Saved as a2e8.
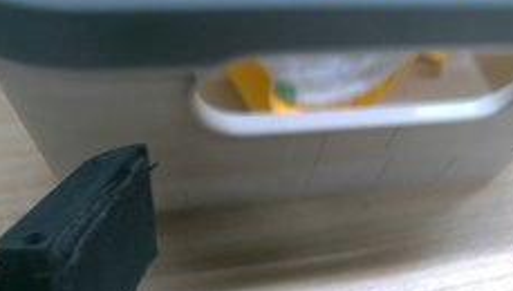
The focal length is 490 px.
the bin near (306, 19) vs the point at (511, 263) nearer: bin near (306, 19)
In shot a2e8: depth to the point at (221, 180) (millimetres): 148
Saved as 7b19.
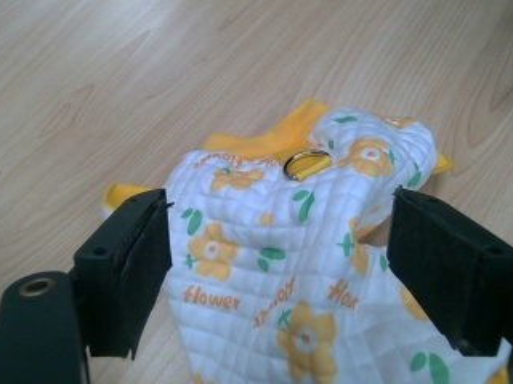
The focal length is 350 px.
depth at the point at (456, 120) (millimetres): 264
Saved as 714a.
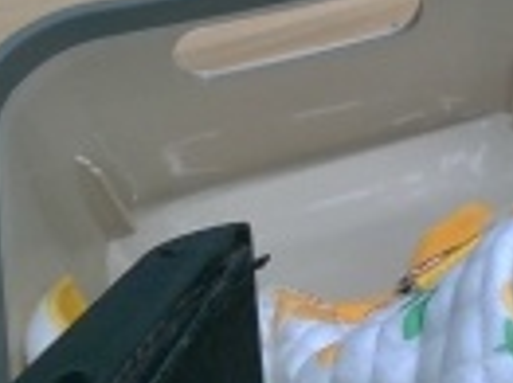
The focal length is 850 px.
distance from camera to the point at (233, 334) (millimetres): 92
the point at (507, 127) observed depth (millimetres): 328
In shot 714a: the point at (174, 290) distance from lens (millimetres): 86
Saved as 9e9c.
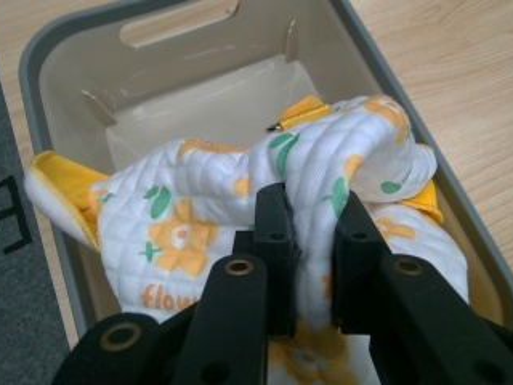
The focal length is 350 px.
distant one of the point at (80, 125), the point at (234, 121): point at (234, 121)
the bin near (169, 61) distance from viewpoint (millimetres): 263
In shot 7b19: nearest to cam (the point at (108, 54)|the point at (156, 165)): point at (156, 165)
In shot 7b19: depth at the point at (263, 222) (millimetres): 179
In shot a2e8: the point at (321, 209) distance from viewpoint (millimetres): 169
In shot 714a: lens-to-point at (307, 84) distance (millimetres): 309
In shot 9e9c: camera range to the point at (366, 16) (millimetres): 313
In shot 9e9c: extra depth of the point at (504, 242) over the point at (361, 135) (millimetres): 146
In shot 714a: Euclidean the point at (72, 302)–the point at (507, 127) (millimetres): 181
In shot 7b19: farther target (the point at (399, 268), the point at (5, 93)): point at (5, 93)
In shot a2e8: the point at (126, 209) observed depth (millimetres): 84
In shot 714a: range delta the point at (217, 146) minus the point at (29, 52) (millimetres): 49
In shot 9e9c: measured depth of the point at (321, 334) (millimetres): 89
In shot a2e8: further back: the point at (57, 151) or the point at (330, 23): point at (57, 151)
